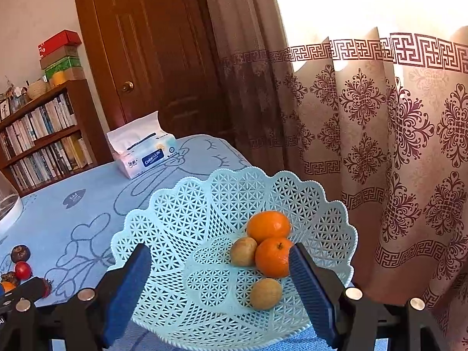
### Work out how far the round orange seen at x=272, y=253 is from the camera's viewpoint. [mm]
Maybe 193 mm.

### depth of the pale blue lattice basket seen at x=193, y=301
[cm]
The camera is 19.7 cm from the pale blue lattice basket seen at x=193, y=301.

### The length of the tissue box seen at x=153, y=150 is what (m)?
0.131 m end to end.

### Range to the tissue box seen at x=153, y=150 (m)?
About 0.474 m.

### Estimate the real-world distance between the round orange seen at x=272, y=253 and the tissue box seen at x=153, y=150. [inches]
That's roughly 14.1 in.

